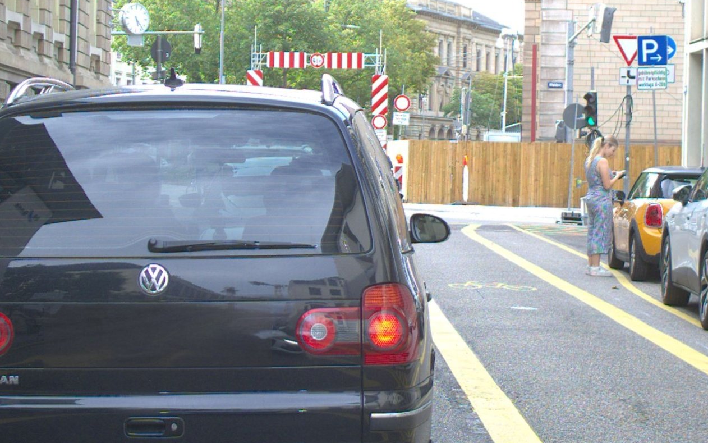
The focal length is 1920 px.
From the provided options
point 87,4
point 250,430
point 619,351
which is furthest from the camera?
point 87,4

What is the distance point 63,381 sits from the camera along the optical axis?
586 cm

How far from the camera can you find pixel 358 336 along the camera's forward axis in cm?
590

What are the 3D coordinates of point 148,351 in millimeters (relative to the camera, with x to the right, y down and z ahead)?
(-624, 392, 5847)

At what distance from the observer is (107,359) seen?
585 cm

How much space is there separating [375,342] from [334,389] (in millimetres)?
201

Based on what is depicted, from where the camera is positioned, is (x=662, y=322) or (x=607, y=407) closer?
(x=607, y=407)

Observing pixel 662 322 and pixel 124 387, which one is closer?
pixel 124 387

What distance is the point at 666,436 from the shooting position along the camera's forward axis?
34.8 ft

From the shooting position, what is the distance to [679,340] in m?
16.2

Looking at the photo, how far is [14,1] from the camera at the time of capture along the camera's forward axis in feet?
119

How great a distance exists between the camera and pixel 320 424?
19.3 feet

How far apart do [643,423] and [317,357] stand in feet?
18.0

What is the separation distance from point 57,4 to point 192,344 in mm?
37765

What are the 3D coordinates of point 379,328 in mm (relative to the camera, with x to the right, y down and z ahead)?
(78, 322, 5878)

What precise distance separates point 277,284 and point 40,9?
3484cm

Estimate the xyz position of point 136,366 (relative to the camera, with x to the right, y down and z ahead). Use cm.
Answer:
(-66, 44, 583)

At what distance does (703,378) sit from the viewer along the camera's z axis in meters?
13.5

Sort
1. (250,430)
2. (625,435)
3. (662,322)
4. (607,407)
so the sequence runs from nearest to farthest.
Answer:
(250,430) → (625,435) → (607,407) → (662,322)

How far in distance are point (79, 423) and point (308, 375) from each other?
713 millimetres

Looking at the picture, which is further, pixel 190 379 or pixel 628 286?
pixel 628 286

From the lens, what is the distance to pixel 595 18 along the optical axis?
211ft

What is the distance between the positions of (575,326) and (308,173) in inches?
449
